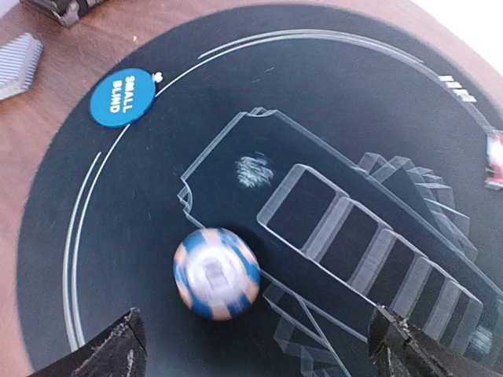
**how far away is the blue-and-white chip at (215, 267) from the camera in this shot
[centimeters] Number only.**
12.4

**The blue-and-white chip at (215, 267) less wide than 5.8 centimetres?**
Yes

